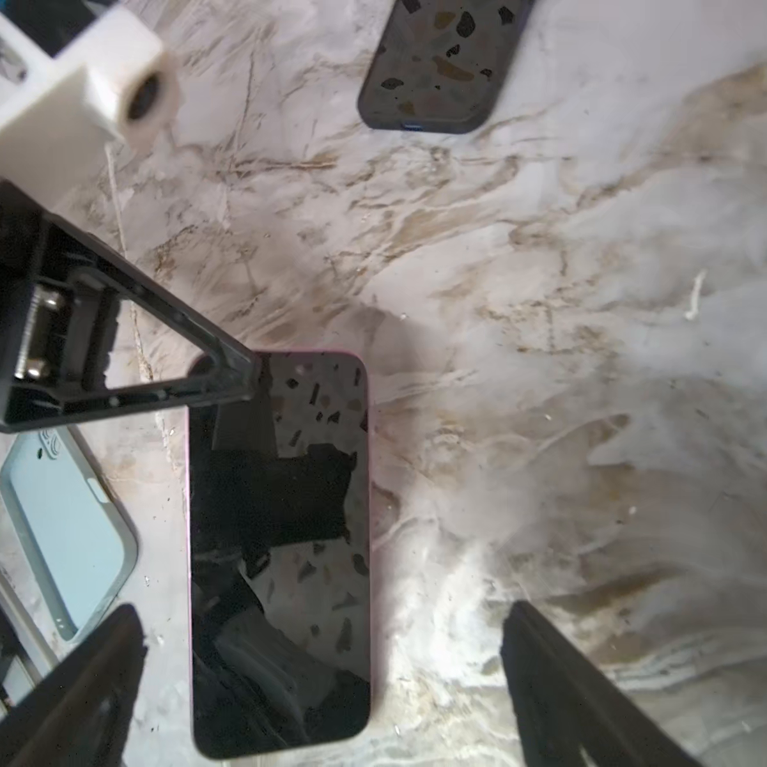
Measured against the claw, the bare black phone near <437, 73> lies right.
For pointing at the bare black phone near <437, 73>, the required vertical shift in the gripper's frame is up.
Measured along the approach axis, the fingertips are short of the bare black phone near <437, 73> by 19.7 centimetres.
